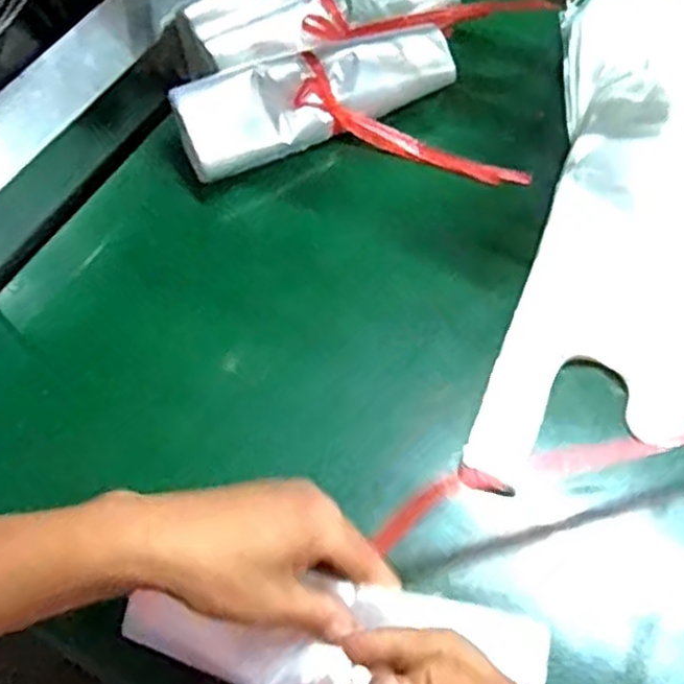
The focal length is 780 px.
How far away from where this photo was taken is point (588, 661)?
1.286 feet

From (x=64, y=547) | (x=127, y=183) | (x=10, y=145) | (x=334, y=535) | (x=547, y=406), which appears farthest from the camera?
(x=127, y=183)

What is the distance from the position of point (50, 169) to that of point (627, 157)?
392 mm

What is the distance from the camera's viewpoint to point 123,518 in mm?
338

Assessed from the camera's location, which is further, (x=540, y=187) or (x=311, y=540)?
(x=540, y=187)

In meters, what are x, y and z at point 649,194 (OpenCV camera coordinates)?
(0.206, -0.098, 0.508)

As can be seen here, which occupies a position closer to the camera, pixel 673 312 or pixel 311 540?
pixel 311 540

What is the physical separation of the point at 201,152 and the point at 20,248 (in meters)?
0.140

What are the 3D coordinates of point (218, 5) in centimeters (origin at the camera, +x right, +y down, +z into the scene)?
(-8.9, -24.7, 58.7)

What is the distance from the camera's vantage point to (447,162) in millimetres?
567

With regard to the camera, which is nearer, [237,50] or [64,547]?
[64,547]

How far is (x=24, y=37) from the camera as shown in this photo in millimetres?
543

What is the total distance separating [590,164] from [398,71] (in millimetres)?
156

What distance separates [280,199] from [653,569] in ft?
1.154

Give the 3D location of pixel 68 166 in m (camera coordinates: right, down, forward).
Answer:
(-0.190, -0.122, 0.563)

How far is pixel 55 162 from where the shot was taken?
21.60 inches

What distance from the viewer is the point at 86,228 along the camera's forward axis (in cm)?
55.1

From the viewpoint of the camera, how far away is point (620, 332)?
47.9cm

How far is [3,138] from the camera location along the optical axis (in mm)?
515

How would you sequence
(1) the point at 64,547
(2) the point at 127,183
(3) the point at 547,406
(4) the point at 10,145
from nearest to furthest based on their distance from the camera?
(1) the point at 64,547 < (3) the point at 547,406 < (4) the point at 10,145 < (2) the point at 127,183

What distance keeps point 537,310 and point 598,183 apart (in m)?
0.105

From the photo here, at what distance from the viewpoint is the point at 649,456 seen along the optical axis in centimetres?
44.6

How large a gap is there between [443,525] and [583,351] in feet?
0.466
